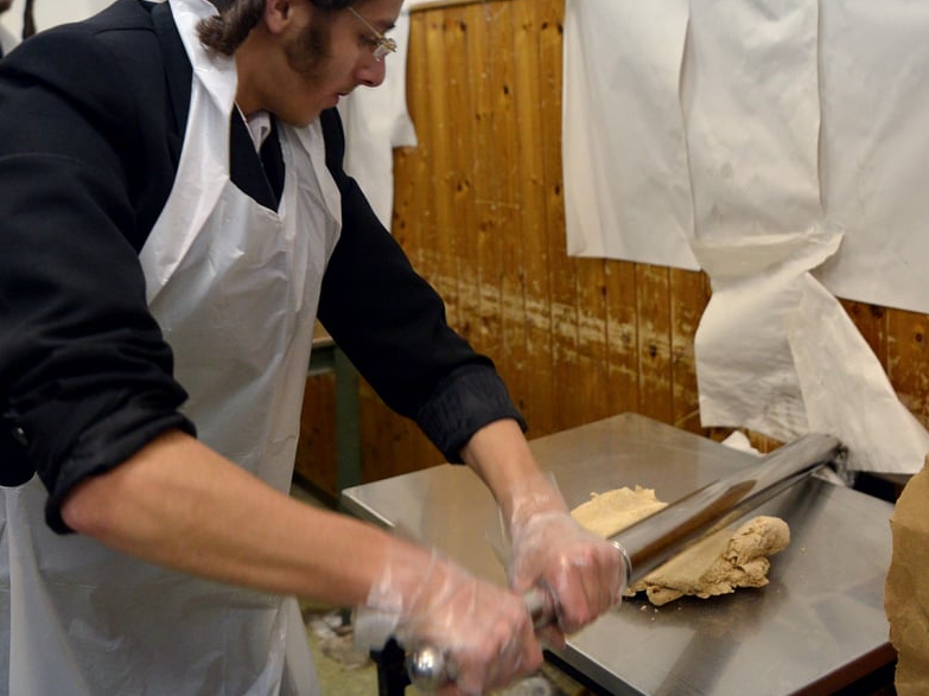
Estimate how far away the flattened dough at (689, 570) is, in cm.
140.8
